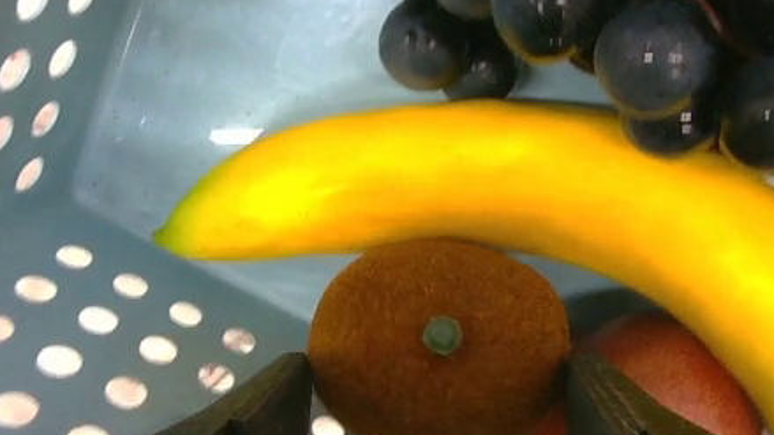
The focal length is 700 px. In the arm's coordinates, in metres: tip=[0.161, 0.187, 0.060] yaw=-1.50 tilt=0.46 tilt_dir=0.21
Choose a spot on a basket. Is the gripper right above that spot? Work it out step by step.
Basket: at (119, 18)
Going straight down, the gripper lands at: (436, 366)
Offset right in the image ≈ -0.075 m
Offset up in the image ≈ 0.068 m
Image right, in the arm's axes = (cos(yaw), sin(yaw)) = (cos(-1.50), sin(-1.50)) = (0.071, -0.997)
Image up, in the arm's axes = (-sin(yaw), cos(yaw)) = (0.997, 0.071)
Move = offset right * image right + offset up * image up = -0.075 * (0.071, -0.997) + 0.068 * (0.997, 0.071) = (0.062, 0.080) m
New position = tip + move = (0.161, 0.187) + (0.062, 0.080) = (0.223, 0.267) m
Length of the move = sqrt(0.062^2 + 0.080^2) = 0.101 m
Lined up (within 0.02 m)? 0.101 >= 0.02, so no
